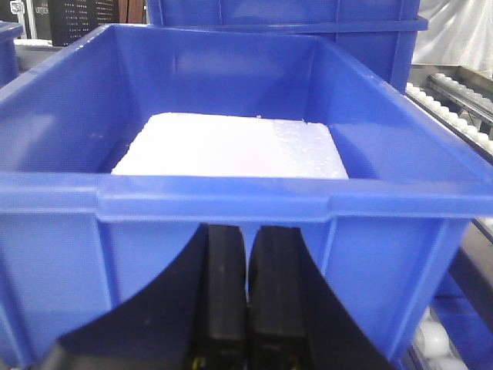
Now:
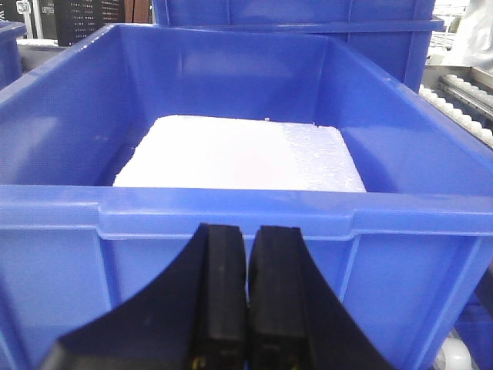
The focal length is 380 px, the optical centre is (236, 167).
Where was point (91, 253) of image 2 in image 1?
[89, 236]
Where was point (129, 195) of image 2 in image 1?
[126, 181]
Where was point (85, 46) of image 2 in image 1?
[81, 46]
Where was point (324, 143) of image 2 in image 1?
[312, 139]
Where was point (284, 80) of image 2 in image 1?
[275, 79]
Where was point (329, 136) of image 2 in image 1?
[317, 132]
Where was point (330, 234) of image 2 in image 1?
[308, 216]
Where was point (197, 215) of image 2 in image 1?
[189, 199]
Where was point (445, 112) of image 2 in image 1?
[433, 109]
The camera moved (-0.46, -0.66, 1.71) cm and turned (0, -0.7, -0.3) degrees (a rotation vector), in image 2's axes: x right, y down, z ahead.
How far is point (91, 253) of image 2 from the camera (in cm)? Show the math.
In image 1: (89, 236)
Lens distortion: small
Corrected for the turn = (89, 236) rotated by (0, 0.7, 0.3) degrees = (94, 235)
Shift in y = 235 - 253 = -18 px
Pixels from centre = 235 - 167 = 68 px
Depth = (focal length * move down - pixels from centre * move ahead) / shift = (380 * (-0.66) - 68 * 1.71) / (-18) = (-250.8 - 116.28) / (-18) = -367.08 / (-18) = 20.4 cm
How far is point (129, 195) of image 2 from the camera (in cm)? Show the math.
In image 1: (126, 181)
Lens distortion: small
Corrected for the turn = (126, 181) rotated by (0, 0.7, 0.3) degrees = (131, 180)
Shift in y = 180 - 195 = -15 px
Pixels from centre = 180 - 167 = 13 px
Depth = (focal length * move down - pixels from centre * move ahead) / shift = (380 * (-0.66) - 13 * 1.71) / (-15) = (-250.8 - 22.23) / (-15) = -273.03 / (-15) = 18.2 cm
